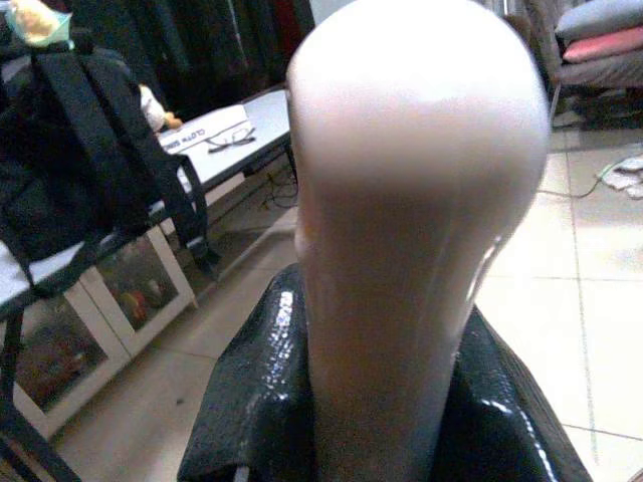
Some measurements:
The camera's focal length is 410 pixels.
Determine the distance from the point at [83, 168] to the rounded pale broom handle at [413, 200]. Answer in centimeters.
62.7

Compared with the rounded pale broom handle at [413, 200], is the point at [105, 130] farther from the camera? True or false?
True.

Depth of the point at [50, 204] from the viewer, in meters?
0.585

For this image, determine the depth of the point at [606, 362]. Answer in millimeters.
914

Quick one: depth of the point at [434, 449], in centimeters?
6.0

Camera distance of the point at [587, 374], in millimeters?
902

